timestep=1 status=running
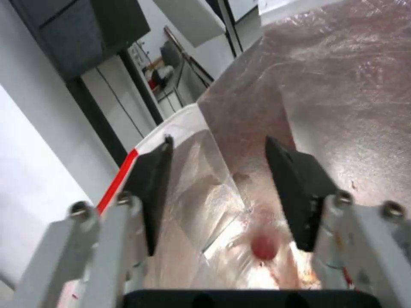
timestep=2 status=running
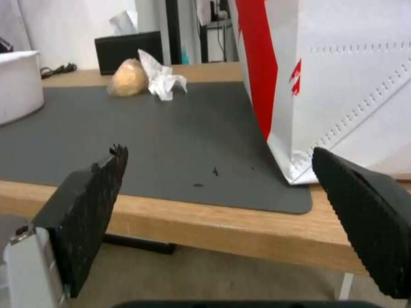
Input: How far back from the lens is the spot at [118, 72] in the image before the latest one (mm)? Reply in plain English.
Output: 1194 millimeters, roughly.
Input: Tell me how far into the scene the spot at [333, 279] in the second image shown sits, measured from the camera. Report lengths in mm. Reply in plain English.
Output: The camera is 1078 millimeters from the spot at [333, 279] in the second image shown.
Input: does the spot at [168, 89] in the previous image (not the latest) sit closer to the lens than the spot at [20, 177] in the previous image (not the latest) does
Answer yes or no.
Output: no
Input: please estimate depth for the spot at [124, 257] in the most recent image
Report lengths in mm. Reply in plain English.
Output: Close to 1266 millimeters.
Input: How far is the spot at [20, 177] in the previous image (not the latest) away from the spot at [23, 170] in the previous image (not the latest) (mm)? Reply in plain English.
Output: 28 millimeters or so.
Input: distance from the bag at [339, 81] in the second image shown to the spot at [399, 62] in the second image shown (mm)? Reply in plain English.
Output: 44 millimeters
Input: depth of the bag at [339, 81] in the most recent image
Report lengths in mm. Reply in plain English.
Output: Close to 195 millimeters.
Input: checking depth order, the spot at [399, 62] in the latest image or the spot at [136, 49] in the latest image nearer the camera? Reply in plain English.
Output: The spot at [399, 62] in the latest image is closer to the camera.
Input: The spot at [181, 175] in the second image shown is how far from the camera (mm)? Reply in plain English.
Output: That's 280 millimeters.
